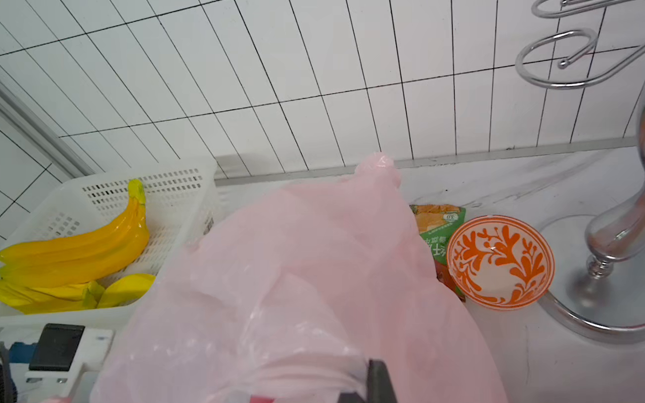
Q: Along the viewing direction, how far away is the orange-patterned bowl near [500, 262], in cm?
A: It's about 39.4 centimeters away.
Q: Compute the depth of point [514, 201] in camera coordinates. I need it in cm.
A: The camera is 46.0 centimeters from point [514, 201].
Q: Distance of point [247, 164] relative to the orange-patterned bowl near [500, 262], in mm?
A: The distance is about 513 millimeters.
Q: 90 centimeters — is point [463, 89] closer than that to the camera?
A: Yes.
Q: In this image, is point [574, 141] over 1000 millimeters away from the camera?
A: No.
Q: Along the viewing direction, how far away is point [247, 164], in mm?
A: It's roughly 714 millimeters from the lens.
